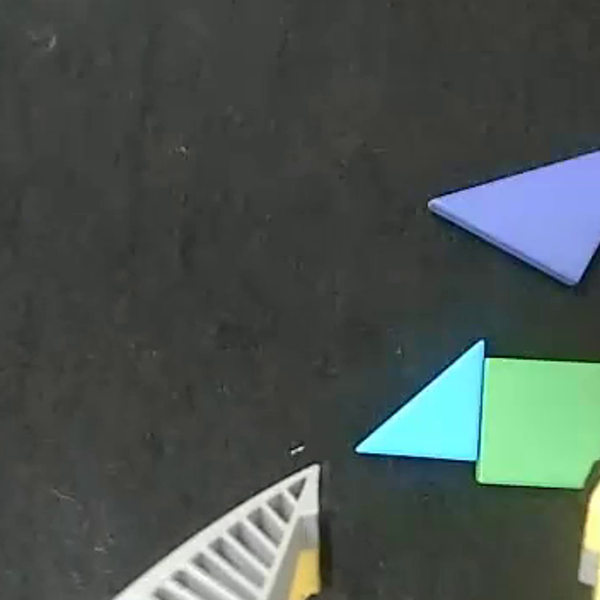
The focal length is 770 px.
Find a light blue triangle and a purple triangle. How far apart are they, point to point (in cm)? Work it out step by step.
Light blue triangle: at (432, 420), depth ≈ 21.2 cm
Purple triangle: at (549, 207), depth ≈ 21.3 cm
Difference in the image plane ≈ 6.7 cm
Depth difference = 21.3 - 21.2 = 0.1 cm
Total distance = sqrt(difference in the image plane^2 + depth difference^2) = sqrt(6.7^2 + 0.1^2) = 6.7 cm
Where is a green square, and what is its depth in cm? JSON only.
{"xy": [542, 423], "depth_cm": 21.1}
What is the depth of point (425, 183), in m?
0.221
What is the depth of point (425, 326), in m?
0.221
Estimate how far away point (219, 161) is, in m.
0.222
